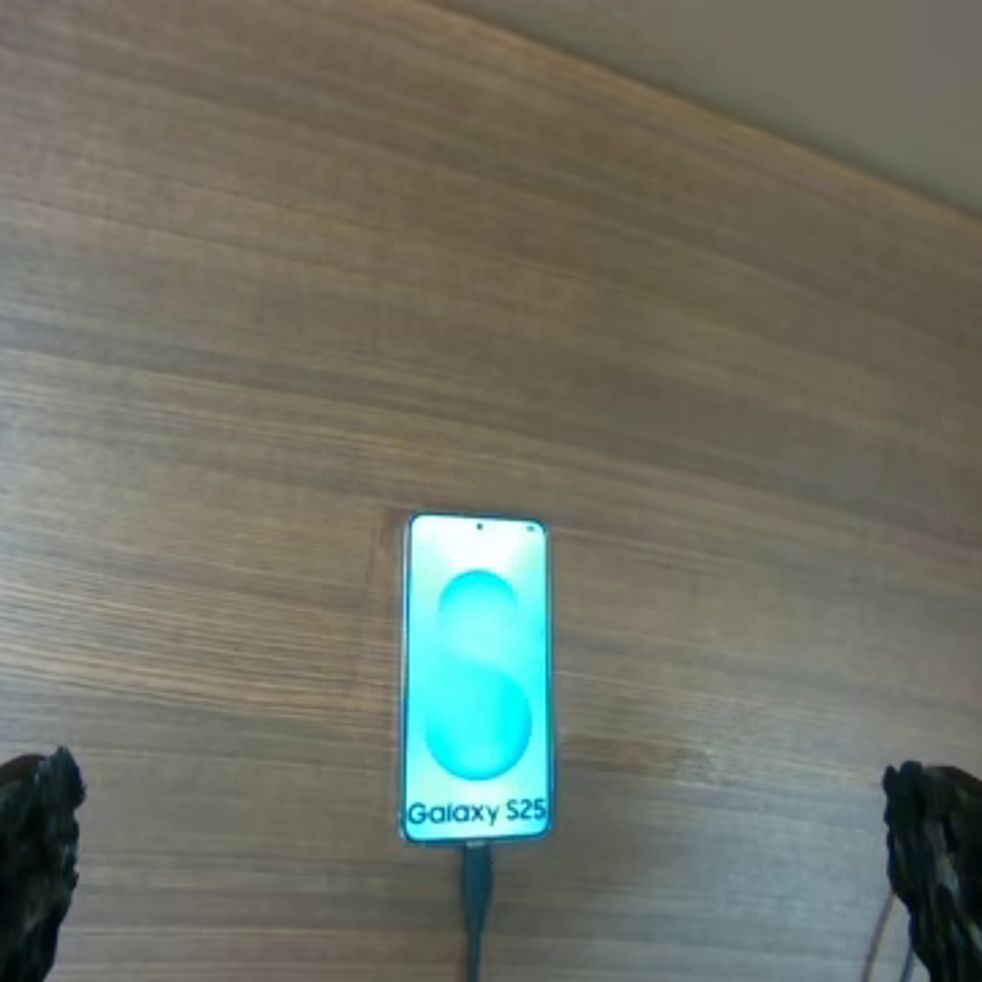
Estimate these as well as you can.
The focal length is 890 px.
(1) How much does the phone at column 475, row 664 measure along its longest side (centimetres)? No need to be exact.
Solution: That's around 14 cm.
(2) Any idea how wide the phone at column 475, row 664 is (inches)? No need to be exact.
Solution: 3 in or so.
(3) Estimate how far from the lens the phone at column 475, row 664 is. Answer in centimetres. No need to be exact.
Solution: It's roughly 41 cm from the lens.
